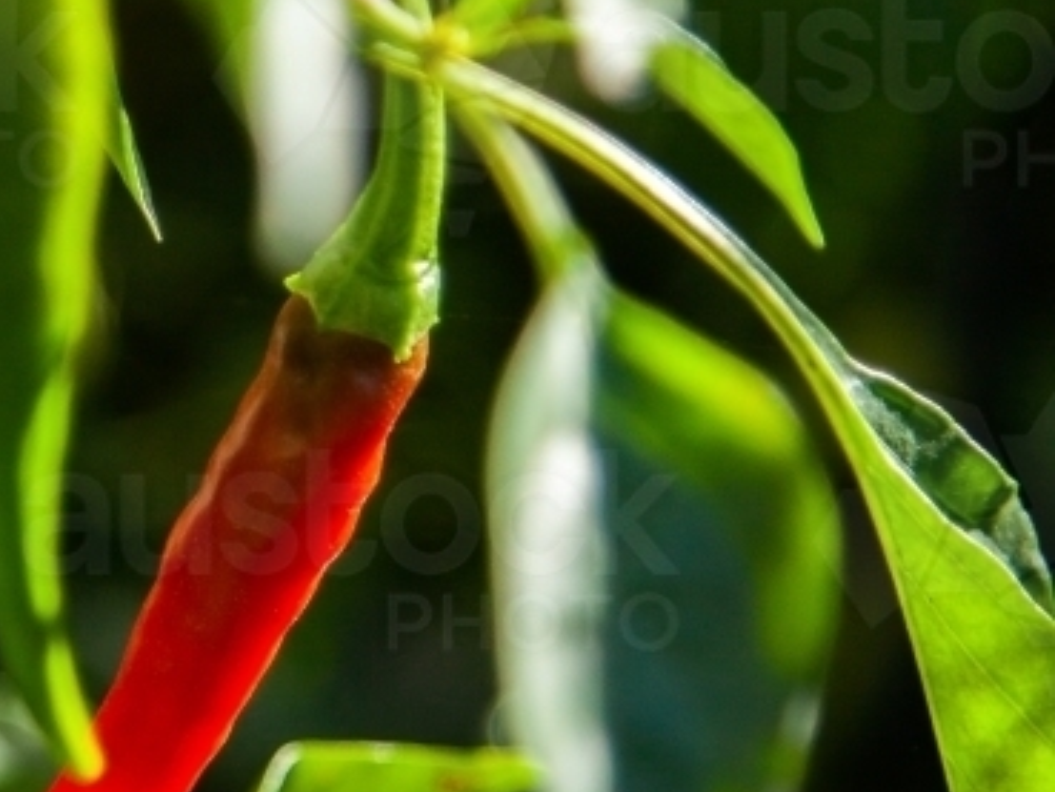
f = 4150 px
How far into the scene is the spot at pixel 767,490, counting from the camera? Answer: 27.5 centimeters.
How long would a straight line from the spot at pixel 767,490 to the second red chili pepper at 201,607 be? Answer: Somewhere around 4.3 centimeters.
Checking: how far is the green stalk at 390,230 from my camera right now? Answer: Depth: 24.3 centimeters.
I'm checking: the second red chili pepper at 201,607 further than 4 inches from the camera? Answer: yes
